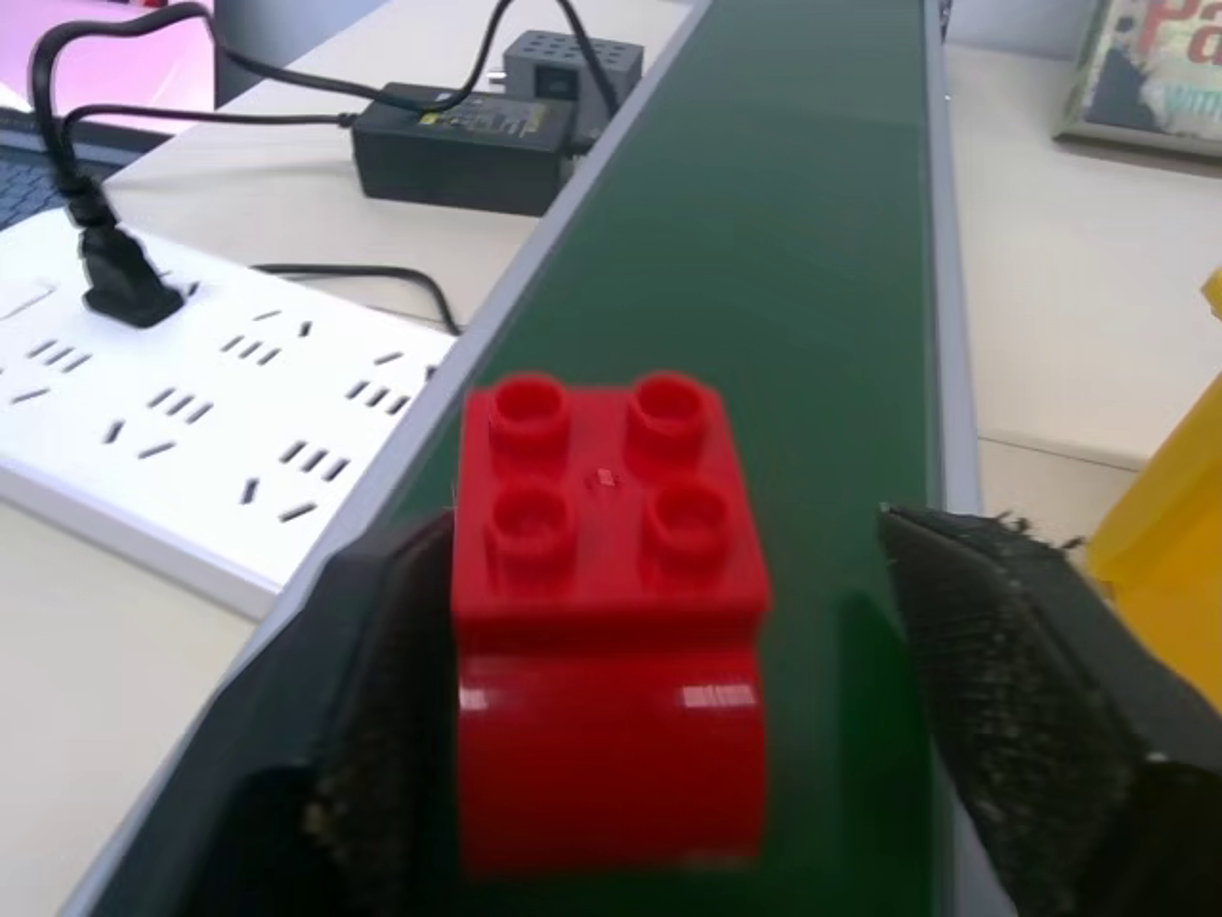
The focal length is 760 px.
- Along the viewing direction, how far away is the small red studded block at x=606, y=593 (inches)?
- Looks like 3.0 in.
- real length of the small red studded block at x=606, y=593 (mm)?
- Estimated 55 mm.
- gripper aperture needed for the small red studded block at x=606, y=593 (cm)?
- About 3.1 cm across.
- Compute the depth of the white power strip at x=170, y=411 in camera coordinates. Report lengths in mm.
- I'd say 186 mm.
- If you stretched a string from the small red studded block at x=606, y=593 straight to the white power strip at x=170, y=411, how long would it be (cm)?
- Somewhere around 15.6 cm.
